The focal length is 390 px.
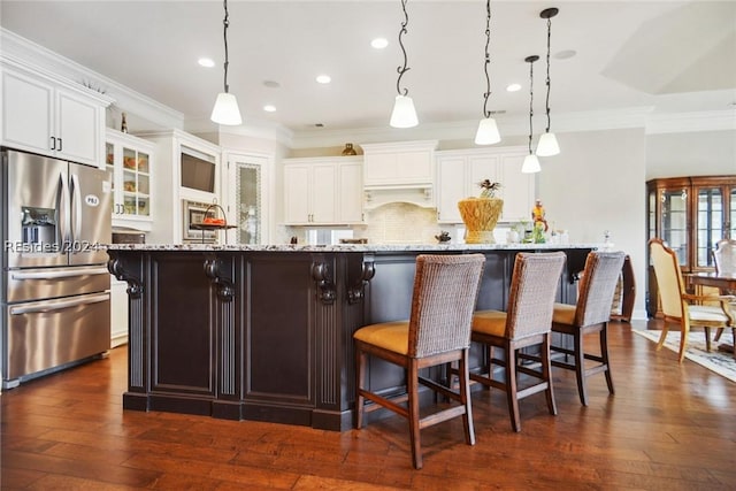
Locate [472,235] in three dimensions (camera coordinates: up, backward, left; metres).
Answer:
(0.07, -2.79, -0.74)

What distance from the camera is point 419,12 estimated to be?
292 cm

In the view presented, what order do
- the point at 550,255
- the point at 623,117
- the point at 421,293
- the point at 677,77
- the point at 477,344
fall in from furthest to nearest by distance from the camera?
the point at 623,117
the point at 677,77
the point at 477,344
the point at 550,255
the point at 421,293

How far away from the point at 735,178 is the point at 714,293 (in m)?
1.51

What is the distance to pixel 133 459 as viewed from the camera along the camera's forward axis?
1.88m

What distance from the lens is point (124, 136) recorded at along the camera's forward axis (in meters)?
4.05

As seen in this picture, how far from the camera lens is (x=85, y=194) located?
3342mm

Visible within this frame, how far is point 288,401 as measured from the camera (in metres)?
2.23

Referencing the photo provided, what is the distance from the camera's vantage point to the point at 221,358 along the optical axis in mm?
2305

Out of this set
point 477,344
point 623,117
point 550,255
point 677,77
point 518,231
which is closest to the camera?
point 550,255

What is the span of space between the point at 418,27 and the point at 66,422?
11.8 ft

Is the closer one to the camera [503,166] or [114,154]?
[114,154]

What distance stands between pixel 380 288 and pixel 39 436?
78.6 inches

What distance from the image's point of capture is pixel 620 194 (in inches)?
206

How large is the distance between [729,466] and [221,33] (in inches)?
167

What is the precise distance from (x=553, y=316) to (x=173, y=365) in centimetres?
246

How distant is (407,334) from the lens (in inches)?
75.1

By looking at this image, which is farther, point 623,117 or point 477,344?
point 623,117

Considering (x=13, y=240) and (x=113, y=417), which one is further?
(x=13, y=240)

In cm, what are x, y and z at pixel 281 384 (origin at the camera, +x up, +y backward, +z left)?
(-79, -224, 50)

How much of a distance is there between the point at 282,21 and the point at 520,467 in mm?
3344

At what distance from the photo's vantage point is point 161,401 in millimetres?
2396

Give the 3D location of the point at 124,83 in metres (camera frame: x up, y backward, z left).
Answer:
(1.75, -4.23, 2.62)
